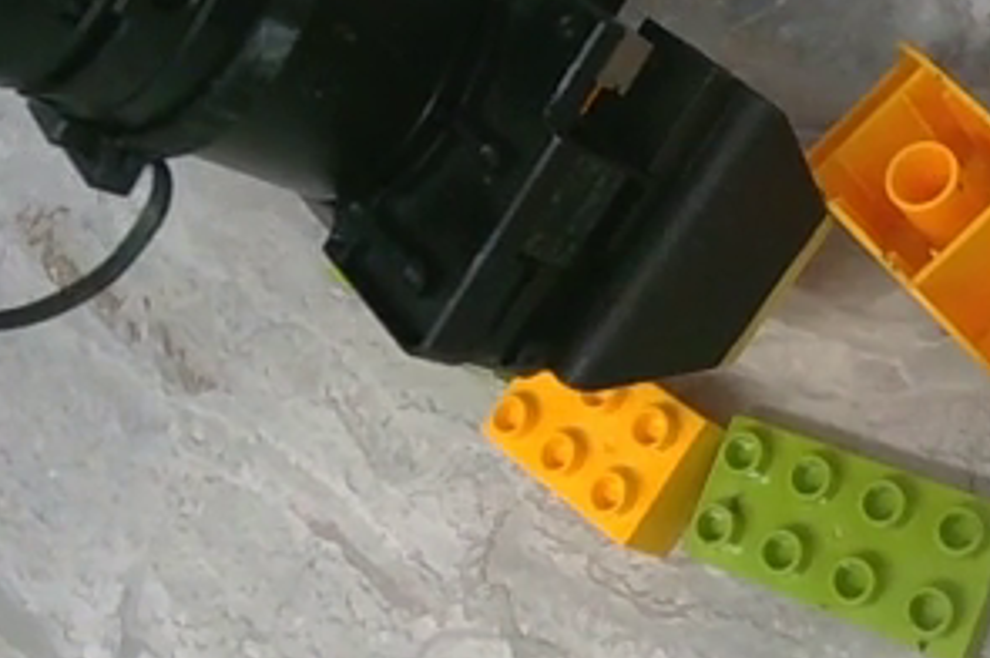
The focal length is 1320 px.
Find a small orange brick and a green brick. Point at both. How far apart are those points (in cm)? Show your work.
Small orange brick: at (602, 451), depth ≈ 28.0 cm
Green brick: at (854, 542), depth ≈ 25.7 cm
Gap in the image plane ≈ 5.2 cm
Depth gap = 28.0 - 25.7 = 2.3 cm
Distance = sqrt(gap in the image plane^2 + depth gap^2) = sqrt(5.2^2 + 2.3^2) = 5.7 cm
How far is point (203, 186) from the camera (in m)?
0.397
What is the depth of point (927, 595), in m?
0.247
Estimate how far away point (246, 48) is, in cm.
17.8
